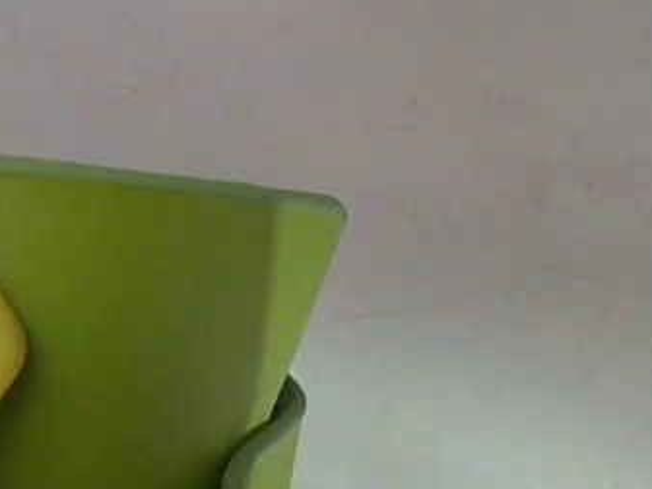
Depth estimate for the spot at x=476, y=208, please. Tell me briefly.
Depth: 17.9 centimeters.
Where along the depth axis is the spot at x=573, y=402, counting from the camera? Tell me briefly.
Somewhere near 16.6 centimeters.
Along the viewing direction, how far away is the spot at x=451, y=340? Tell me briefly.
Roughly 17.8 centimeters.
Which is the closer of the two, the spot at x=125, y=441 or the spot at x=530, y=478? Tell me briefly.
Going with the spot at x=125, y=441.
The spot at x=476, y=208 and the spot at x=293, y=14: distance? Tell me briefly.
Around 7.1 centimeters, point to point.
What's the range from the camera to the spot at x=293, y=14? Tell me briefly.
20.3 centimeters or so.
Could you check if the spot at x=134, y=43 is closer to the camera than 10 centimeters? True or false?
False.
